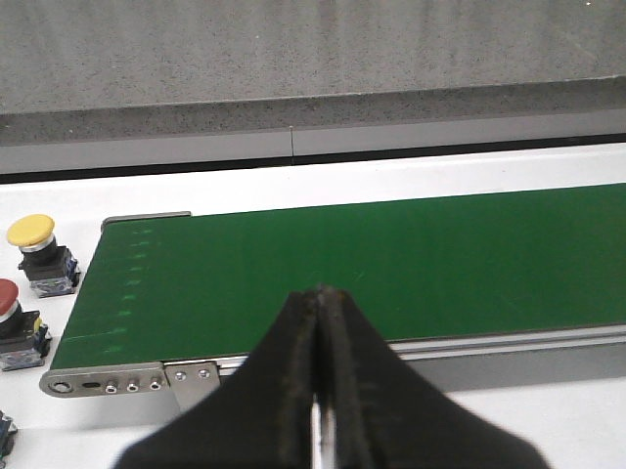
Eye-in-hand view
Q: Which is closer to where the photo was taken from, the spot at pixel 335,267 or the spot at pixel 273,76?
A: spot at pixel 335,267
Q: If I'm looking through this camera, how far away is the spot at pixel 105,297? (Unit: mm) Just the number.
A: 364
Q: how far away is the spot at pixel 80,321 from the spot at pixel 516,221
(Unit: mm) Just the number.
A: 354
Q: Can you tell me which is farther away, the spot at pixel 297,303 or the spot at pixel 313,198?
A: spot at pixel 313,198
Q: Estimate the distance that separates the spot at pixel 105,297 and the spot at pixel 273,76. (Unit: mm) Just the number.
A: 335
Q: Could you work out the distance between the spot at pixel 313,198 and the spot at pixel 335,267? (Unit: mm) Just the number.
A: 186
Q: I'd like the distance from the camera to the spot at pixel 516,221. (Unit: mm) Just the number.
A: 412
